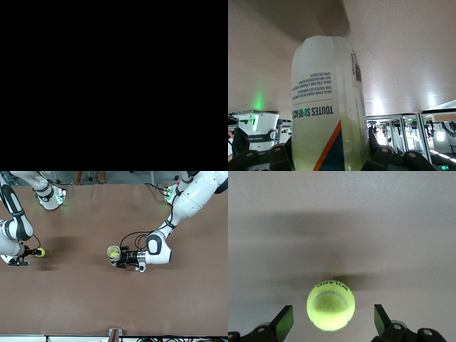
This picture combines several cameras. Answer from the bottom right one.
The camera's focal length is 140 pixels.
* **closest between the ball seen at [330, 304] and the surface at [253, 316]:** ball seen at [330, 304]
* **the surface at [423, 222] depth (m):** 0.184
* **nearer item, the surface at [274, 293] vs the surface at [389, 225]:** surface at [389, 225]
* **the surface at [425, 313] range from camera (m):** 0.238
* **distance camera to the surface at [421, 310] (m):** 0.235
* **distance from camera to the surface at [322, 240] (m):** 0.195
